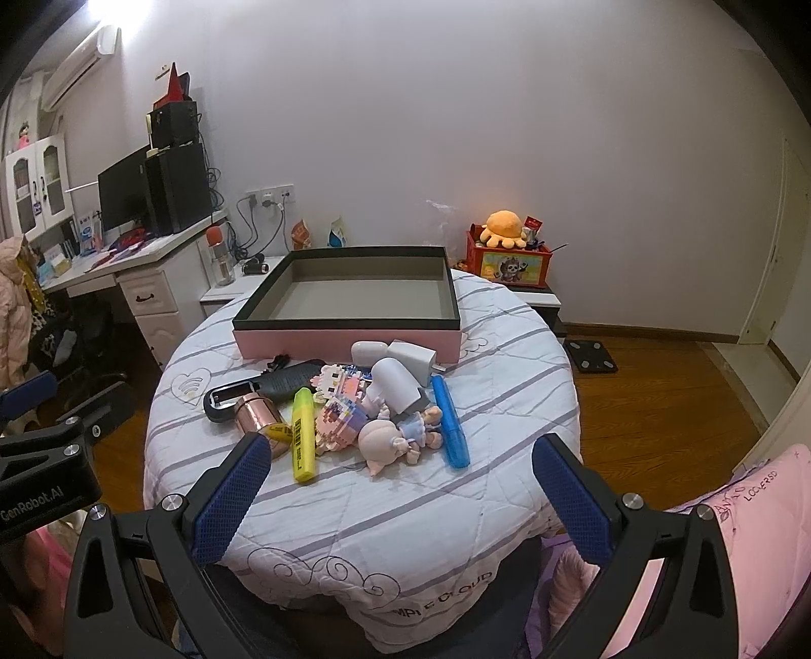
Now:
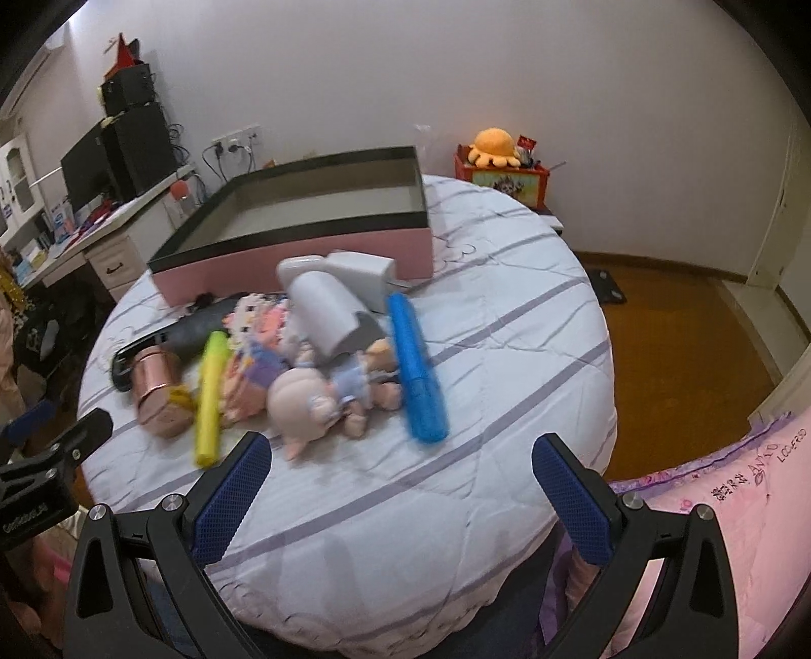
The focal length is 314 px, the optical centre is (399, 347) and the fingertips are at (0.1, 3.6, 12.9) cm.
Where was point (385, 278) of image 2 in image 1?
[430, 364]
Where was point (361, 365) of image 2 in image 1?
[421, 420]
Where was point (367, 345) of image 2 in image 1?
[424, 408]
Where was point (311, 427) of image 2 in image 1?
[389, 456]
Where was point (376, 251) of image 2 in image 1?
[423, 343]
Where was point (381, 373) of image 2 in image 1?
[429, 426]
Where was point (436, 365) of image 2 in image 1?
[461, 422]
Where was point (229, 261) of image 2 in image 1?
[307, 335]
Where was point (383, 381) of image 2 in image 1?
[430, 431]
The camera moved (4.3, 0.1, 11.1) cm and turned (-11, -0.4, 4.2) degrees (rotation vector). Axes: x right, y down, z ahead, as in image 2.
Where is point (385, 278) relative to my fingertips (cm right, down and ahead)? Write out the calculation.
In image 1: (430, 364)
Lens distortion: small
With the camera's turn undone = (430, 364) rotated by (11, 0.4, -4.2) degrees = (431, 301)
Shift in x = 431 − 385 = 46 px
Pixels from centre = 431 − 399 = 32 px
Depth = (focal length × move right − pixels from centre × move ahead) ÷ shift = (314 × 4.3 − 32 × 11.1) ÷ 46 = (1350.2 − 355.2) ÷ 46 = 995 ÷ 46 = 21.6 cm
Right of the camera ≈ -0.9 cm
Down from the camera ≈ -4.9 cm
From the fingertips = (right, down, depth) − fingertips = (-0.9, -4.9, 21.6) − (0.1, 3.6, 12.9) = (-1.0, -8.5, 8.7) cm
Between the fingers? no
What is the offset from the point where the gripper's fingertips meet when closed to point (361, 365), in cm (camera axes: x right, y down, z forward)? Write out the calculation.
In image 1: (421, 420)
Lens distortion: small
With the camera's turn undone = (421, 420) rotated by (11, 0.4, -4.2) degrees = (426, 357)
Shift in x = 426 − 361 = 65 px
Pixels from centre = 426 − 399 = 27 px
Depth = (focal length × move right − pixels from centre × move ahead) ÷ shift = (314 × 4.3 − 27 × 11.1) ÷ 65 = (1350.2 − 299.7) ÷ 65 = 1050.5 ÷ 65 = 16.2 cm
Right of the camera = (x − centre x) × depth ÷ focal length = (361 − 399) × 16.2 ÷ 314 = -2.0 cm
Down from the camera = (y − centre y) × depth ÷ focal length = (365 − 347) × 16.2 ÷ 314 = 0.9 cm
From the fingertips = (right, down, depth) − fingertips = (-2.0, 0.9, 16.2) − (0.1, 3.6, 12.9) = (-2.1, -2.7, 3.3) cm
Between the fingers? no
